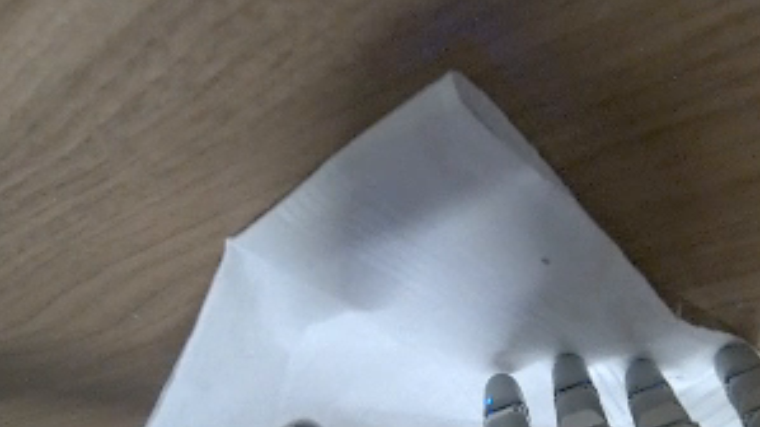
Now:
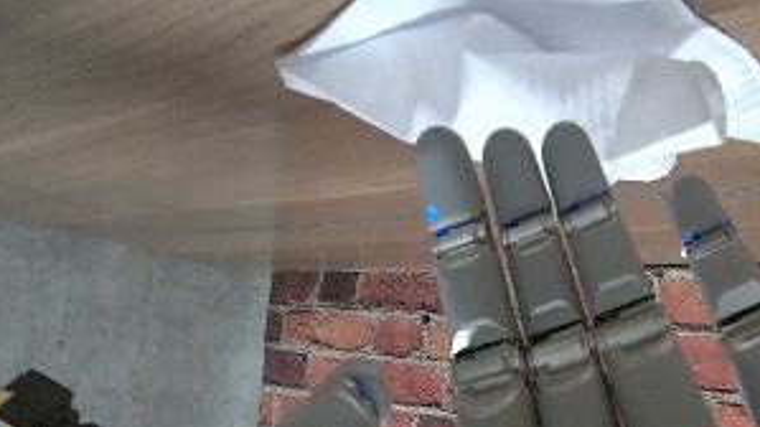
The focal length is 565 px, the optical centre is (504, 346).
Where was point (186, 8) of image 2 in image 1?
[60, 279]
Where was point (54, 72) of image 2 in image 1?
out of view
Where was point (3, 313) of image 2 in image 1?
out of view
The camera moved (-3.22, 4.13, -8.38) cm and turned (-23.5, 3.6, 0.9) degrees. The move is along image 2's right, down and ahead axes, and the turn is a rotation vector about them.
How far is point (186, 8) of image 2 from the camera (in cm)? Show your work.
Same point in image 1: (60, 279)
Lens distortion: small, but non-square pixels can throw off triangulation
Depth by eye ~ 25.5 cm
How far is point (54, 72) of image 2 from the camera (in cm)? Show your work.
Same point in image 1: out of view, so can't triangulate
Depth by eye ~ 32.7 cm
